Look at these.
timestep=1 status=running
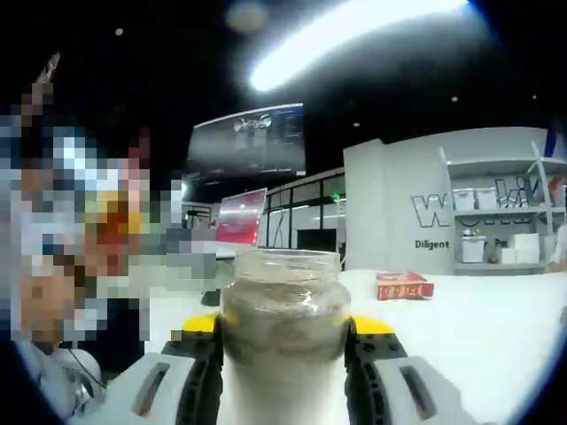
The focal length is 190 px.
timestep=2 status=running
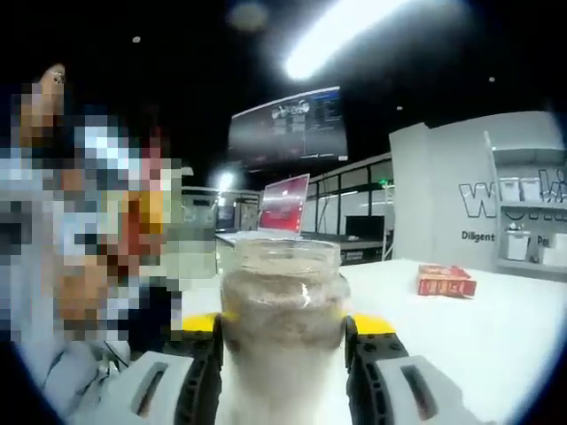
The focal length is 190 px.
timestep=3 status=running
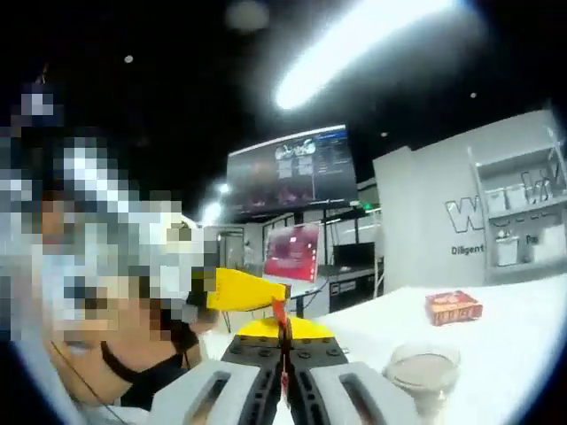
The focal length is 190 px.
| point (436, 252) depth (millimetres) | 1958 |
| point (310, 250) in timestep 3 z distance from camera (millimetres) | 685 |
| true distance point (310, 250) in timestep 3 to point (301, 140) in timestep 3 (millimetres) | 461 |
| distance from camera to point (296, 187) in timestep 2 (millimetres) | 732 |
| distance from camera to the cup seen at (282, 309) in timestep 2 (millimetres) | 74 |
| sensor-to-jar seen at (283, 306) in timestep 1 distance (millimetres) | 73 |
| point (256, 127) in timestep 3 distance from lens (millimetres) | 2306 |
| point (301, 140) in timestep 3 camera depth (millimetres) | 738 |
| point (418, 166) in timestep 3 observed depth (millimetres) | 2225 |
